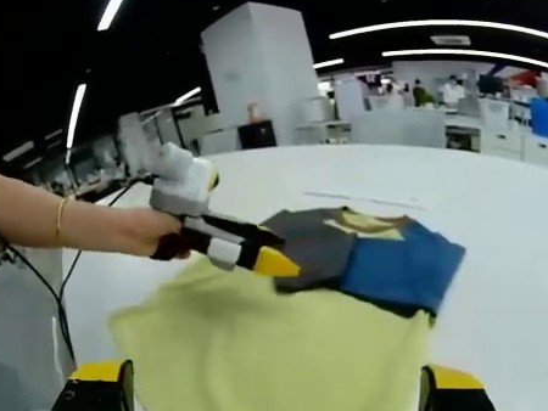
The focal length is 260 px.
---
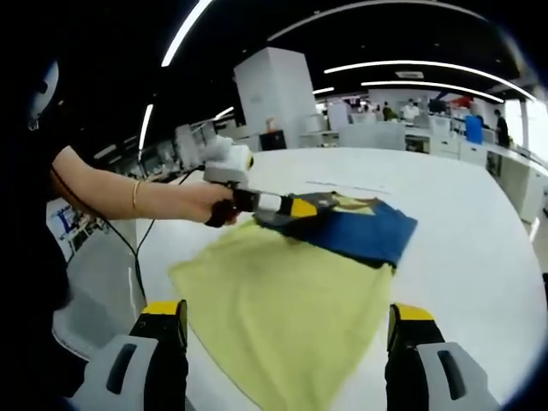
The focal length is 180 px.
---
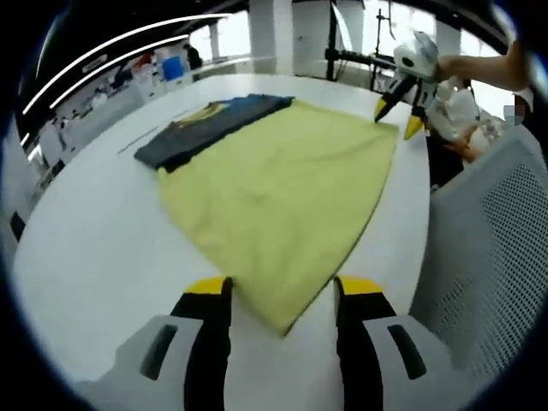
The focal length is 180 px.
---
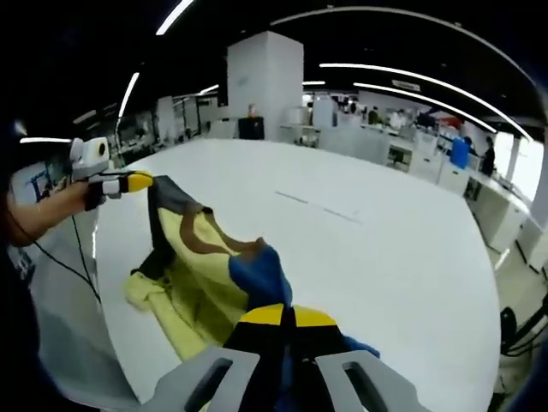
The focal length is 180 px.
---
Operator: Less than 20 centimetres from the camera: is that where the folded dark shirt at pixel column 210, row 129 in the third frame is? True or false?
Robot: False.
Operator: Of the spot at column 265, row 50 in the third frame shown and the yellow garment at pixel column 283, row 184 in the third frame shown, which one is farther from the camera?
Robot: The spot at column 265, row 50 in the third frame shown.
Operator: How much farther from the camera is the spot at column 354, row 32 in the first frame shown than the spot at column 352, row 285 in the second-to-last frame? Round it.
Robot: 408 centimetres.
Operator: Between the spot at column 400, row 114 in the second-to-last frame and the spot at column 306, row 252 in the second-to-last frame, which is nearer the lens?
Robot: The spot at column 306, row 252 in the second-to-last frame.
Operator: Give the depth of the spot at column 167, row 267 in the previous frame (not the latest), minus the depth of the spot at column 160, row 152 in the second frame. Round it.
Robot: -402 centimetres.
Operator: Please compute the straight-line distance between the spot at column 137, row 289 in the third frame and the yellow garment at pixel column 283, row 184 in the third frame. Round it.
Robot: 18 centimetres.
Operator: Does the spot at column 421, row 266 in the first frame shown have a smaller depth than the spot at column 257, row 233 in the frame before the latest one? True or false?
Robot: False.
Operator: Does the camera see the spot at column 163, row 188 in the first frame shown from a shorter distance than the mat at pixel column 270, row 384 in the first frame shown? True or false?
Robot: False.
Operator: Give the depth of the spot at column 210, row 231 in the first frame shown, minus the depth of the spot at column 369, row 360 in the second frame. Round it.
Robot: 14 centimetres.
